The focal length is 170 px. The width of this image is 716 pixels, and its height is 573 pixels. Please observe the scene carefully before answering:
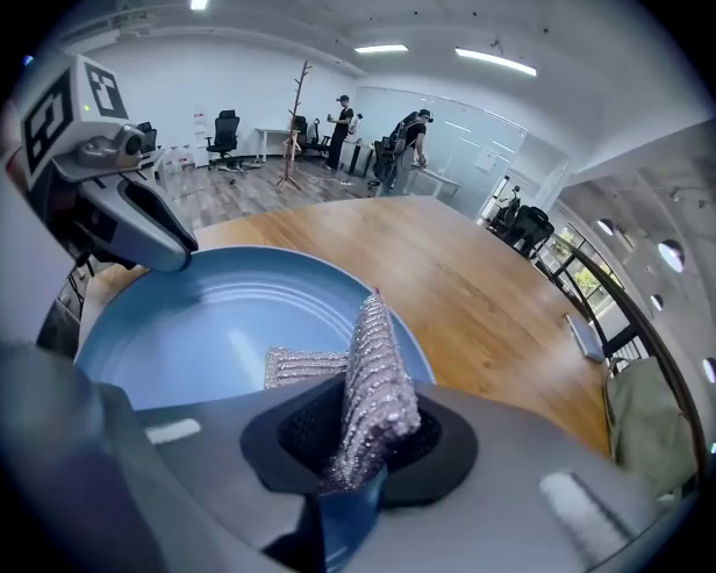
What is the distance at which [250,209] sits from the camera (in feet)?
5.785

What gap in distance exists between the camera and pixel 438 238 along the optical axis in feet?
1.166

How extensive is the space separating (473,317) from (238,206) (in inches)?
95.82

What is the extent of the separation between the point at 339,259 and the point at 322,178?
3.595m

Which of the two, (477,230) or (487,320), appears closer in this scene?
(487,320)

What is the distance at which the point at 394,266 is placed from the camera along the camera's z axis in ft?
0.777

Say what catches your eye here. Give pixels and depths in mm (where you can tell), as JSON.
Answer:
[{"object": "scrubber", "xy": [373, 375]}, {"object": "plate", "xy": [212, 322], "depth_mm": 117}]

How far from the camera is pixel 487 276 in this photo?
305mm

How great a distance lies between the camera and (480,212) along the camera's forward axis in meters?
2.907

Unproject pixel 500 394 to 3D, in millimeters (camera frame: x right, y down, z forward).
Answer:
(149, 114, 136)

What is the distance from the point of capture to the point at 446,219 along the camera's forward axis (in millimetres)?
502

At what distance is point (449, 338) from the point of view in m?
0.172

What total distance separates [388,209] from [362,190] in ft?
10.396

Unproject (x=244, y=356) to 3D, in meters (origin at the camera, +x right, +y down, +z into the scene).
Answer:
(-0.084, 0.051, 0.112)

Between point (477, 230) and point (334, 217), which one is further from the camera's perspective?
point (477, 230)

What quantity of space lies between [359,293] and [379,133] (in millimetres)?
4909

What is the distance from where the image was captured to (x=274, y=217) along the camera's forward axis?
253 millimetres

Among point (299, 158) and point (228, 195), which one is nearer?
point (228, 195)
